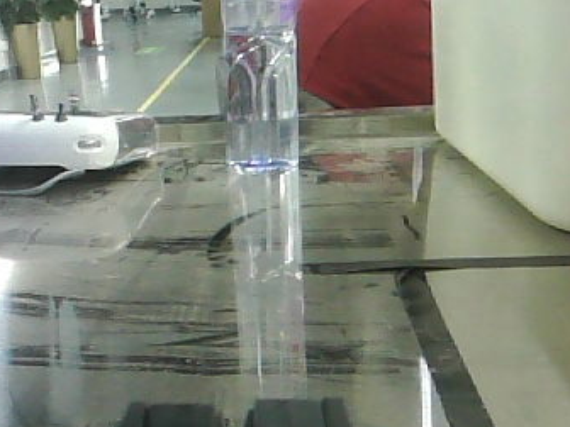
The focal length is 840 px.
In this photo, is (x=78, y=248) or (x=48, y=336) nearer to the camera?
(x=48, y=336)

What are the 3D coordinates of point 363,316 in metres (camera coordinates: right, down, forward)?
(0.039, 0.050, 0.412)

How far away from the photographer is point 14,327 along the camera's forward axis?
401 millimetres

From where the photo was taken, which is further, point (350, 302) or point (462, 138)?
point (462, 138)

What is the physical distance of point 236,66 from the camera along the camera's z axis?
0.676 metres

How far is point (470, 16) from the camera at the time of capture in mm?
619

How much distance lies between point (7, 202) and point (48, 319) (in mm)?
240

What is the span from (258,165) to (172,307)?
28.3 centimetres

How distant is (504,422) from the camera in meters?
0.314

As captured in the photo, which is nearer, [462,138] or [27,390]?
[27,390]

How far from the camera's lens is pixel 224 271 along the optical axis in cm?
47.4

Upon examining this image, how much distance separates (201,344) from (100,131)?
0.999 feet

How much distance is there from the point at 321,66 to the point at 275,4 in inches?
15.93

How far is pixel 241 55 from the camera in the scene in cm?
67.3

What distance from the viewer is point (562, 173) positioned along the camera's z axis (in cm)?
49.9

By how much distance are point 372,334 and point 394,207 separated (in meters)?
0.202

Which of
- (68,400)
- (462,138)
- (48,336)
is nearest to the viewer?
(68,400)

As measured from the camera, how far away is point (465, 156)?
67.6cm

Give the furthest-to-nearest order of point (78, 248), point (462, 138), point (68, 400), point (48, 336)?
point (462, 138) → point (78, 248) → point (48, 336) → point (68, 400)

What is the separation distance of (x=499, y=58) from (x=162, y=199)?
10.09 inches

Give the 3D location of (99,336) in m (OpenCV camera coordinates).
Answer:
(-0.088, 0.058, 0.390)

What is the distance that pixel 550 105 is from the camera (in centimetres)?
49.3

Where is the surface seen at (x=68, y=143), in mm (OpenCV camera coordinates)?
(-164, -54, 631)
